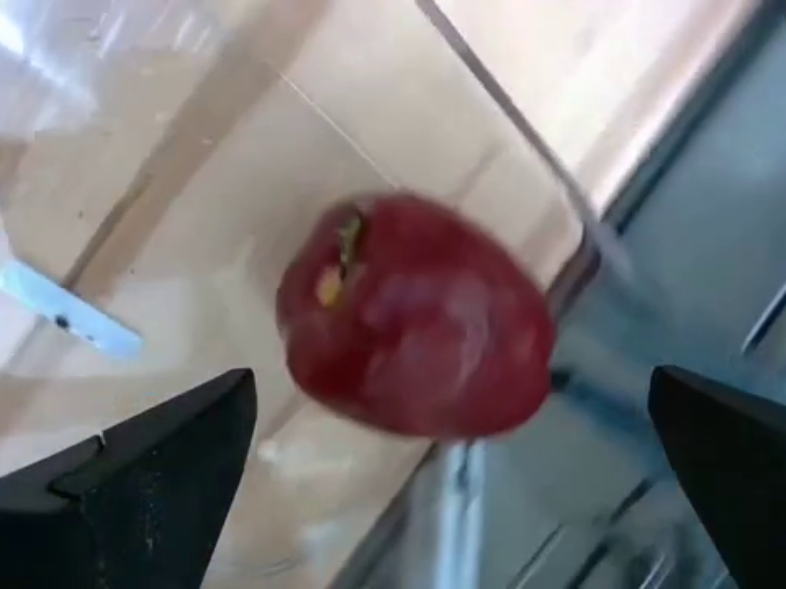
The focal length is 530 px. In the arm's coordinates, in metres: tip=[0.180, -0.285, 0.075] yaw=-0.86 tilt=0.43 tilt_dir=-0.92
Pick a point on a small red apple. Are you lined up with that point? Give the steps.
Small red apple: pixel (416, 316)
Spot straight below the gripper: (433, 371)
Error right in the image ≈ -0.003 m
Error up in the image ≈ 0.012 m
Image right, in the arm's axes = (cos(yaw), sin(yaw)) = (cos(-0.86), sin(-0.86)) = (0.652, -0.758)
Image up, in the arm's axes = (-sin(yaw), cos(yaw)) = (0.758, 0.652)
Move = error right × image right + error up × image up = -0.003 × (0.652, -0.758) + 0.012 × (0.758, 0.652) = (0.007, 0.010) m
Target = tip + move = (0.180, -0.285) + (0.007, 0.010) = (0.187, -0.275) m
Length of the move = √(0.007² + 0.010²) = 0.012 m
Lined up (within 0.02 m)? 0.012 < 0.02, so yes
